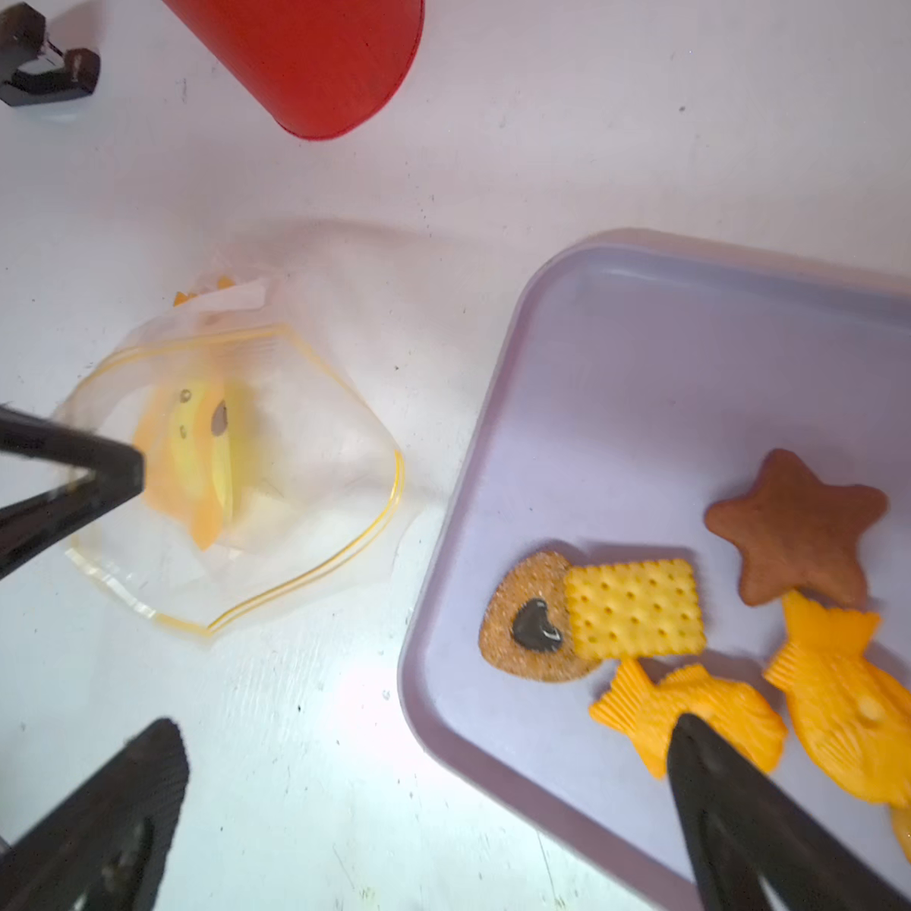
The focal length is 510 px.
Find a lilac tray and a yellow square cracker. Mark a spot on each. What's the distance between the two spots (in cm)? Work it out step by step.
Lilac tray: at (674, 362), depth ≈ 21.5 cm
Yellow square cracker: at (628, 602), depth ≈ 20.4 cm
Offset across the image ≈ 9.5 cm
Depth offset = 21.5 - 20.4 = 1.1 cm
Straight-line distance = √(offset across the image² + depth offset²) = √(9.5² + 1.1²) = 9.6 cm
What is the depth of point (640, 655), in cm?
20.6
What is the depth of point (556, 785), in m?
0.218
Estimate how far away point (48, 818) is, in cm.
7.5
